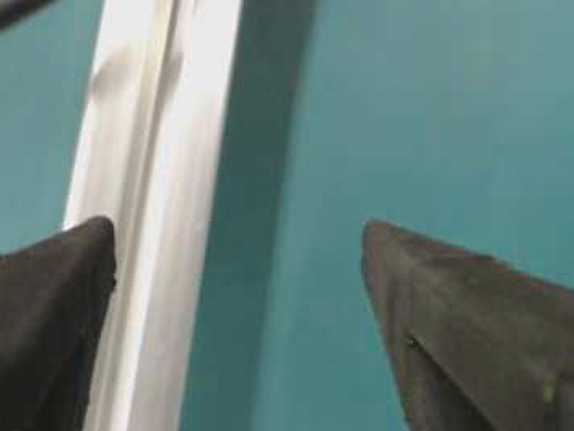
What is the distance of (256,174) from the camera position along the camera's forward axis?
0.252 meters

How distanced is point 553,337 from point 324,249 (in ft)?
0.516

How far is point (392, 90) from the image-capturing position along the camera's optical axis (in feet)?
0.871

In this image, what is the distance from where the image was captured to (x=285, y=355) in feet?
0.803

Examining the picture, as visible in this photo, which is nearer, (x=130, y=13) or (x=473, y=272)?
(x=473, y=272)

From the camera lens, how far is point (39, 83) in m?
0.242

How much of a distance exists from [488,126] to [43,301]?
18.7cm

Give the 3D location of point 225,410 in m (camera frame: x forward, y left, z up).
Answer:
(0.238, 0.014, -0.044)

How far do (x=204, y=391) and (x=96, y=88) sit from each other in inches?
2.85

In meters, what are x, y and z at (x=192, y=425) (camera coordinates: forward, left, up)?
(0.236, 0.021, -0.047)

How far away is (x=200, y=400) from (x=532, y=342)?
0.151m

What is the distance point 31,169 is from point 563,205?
5.17 inches

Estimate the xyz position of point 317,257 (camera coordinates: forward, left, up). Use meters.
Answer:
(0.252, -0.007, -0.010)

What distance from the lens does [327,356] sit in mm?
247

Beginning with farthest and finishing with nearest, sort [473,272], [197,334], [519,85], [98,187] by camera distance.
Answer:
[519,85], [197,334], [98,187], [473,272]

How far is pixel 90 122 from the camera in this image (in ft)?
0.699

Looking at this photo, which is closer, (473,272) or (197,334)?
(473,272)

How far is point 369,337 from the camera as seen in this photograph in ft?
0.823

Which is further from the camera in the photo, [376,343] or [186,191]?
[376,343]

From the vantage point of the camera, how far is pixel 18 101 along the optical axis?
240 mm

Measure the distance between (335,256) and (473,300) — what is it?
5.65 inches

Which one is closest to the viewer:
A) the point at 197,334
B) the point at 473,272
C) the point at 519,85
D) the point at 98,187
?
the point at 473,272

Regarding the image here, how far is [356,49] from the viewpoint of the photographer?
0.265m
